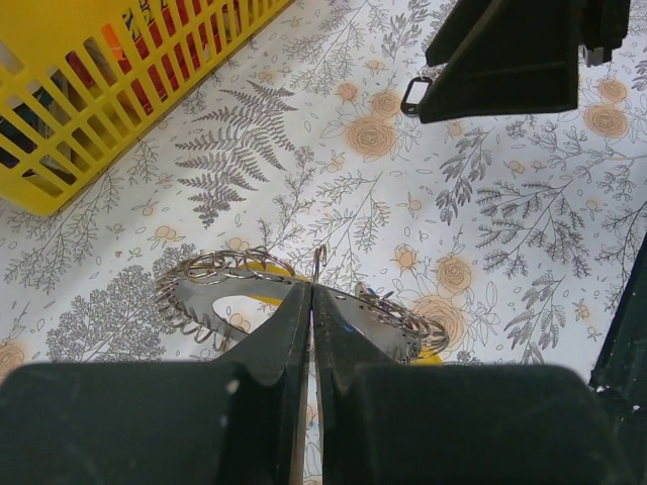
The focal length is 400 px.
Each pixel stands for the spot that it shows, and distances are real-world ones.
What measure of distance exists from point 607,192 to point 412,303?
7.87 inches

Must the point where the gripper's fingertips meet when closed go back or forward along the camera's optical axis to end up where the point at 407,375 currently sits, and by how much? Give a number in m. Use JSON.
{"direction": "back", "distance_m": 0.117}

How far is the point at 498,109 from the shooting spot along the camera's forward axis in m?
0.21

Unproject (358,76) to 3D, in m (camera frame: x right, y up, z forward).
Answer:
(0.041, 0.165, 0.382)

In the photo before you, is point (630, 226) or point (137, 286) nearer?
point (137, 286)

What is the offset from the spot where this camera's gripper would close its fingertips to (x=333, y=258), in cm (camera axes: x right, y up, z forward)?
(1.5, 0.9, 15.9)

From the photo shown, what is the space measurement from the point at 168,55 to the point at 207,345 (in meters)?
0.23

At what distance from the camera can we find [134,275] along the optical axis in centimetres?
30.2

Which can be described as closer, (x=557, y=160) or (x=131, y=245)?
(x=131, y=245)

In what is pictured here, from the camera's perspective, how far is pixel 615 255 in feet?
1.02

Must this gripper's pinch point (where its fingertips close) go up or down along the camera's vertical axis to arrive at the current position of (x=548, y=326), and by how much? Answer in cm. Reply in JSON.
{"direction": "down", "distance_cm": 4.1}

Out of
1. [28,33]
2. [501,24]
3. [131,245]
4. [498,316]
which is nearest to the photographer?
[501,24]

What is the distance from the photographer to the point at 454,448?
1.14 inches

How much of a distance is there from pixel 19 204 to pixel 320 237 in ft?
0.73

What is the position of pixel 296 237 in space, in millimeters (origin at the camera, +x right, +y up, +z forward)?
(-15, 7, 315)

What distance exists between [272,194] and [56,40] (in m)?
0.17

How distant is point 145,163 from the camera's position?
0.34 meters

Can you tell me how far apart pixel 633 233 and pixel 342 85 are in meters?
0.28

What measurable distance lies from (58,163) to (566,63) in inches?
12.81

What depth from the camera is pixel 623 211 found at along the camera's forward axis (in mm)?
325

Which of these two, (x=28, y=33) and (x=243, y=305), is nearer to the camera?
(x=28, y=33)

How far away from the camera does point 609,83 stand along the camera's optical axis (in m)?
0.38

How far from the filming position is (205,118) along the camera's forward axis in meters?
0.36

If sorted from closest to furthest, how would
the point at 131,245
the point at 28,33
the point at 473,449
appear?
the point at 473,449 → the point at 28,33 → the point at 131,245

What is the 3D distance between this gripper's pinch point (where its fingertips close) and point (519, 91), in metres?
0.15

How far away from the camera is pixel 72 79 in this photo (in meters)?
0.25

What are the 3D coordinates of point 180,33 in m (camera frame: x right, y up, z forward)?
(-0.107, 0.168, 0.310)
